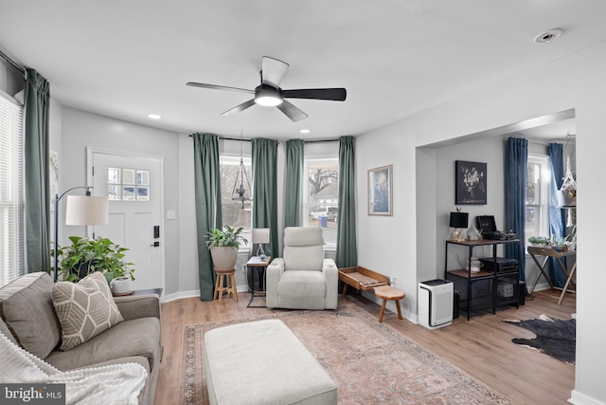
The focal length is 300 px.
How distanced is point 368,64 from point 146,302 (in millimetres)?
2619

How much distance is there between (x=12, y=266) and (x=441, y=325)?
4100 mm

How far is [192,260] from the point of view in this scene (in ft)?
15.0

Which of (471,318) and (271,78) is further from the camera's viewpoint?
(471,318)

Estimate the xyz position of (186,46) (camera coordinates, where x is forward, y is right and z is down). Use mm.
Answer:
(2057, -795, -1062)

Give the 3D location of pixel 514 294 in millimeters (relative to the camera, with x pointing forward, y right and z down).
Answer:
(4066, 2845, 1235)

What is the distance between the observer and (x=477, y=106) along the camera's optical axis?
2814mm

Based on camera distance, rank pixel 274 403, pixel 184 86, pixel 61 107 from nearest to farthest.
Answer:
pixel 274 403 < pixel 184 86 < pixel 61 107

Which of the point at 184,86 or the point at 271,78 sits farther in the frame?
the point at 184,86

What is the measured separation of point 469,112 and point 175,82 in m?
2.73

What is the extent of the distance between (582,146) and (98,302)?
11.7 ft

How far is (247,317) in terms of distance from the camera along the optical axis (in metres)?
3.79

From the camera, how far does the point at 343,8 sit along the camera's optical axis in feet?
5.42

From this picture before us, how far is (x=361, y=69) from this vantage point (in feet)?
7.95

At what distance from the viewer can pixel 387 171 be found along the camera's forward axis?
13.5 ft

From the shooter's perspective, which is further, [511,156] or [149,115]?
[511,156]

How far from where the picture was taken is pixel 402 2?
1604 mm

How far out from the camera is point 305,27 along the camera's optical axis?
183 cm

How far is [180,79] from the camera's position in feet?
8.52

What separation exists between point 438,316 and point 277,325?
2026 millimetres

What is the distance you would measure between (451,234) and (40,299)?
4.20 metres

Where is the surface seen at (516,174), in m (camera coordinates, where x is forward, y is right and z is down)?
(4.49, 3.17, -0.42)

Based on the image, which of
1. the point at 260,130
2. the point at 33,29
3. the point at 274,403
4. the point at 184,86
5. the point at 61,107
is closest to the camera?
the point at 274,403
